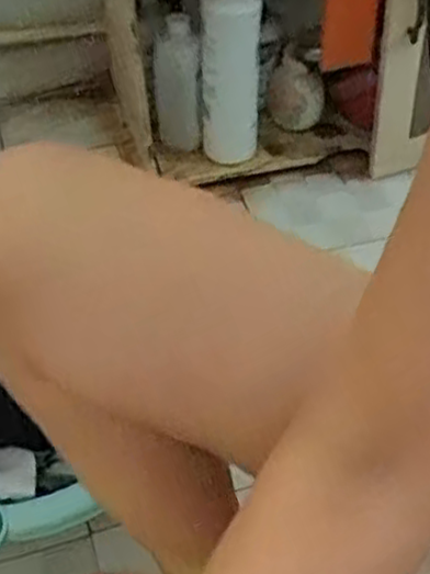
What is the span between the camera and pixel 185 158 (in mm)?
1046

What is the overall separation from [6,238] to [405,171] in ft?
2.630

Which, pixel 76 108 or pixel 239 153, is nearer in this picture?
pixel 239 153

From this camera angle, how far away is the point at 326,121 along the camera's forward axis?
107.5cm

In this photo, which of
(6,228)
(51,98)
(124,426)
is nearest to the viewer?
(6,228)

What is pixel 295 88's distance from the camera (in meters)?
1.033

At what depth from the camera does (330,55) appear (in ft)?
3.120

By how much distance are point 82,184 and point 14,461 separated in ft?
1.090

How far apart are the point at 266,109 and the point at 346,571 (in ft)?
2.648

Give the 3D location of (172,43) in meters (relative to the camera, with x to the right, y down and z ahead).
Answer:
(-0.048, -0.282, 0.936)

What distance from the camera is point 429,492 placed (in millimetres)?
324

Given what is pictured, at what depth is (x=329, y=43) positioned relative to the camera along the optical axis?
92.3 cm

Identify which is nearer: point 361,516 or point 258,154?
point 361,516

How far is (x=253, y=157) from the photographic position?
1.076 m

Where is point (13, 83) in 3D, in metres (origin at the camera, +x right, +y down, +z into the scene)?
(-0.279, -0.282, 1.140)

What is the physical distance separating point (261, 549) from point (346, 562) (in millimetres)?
36

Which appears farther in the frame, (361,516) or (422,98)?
(422,98)

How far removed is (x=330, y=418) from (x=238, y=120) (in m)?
0.755

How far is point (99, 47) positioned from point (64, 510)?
2.512 ft

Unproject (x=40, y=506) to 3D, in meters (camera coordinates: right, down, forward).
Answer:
(-0.139, 0.175, 0.634)

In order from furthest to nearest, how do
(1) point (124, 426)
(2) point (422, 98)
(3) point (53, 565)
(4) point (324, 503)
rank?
(2) point (422, 98) → (3) point (53, 565) → (1) point (124, 426) → (4) point (324, 503)

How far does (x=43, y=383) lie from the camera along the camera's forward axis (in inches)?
17.24

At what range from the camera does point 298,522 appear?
12.40 inches
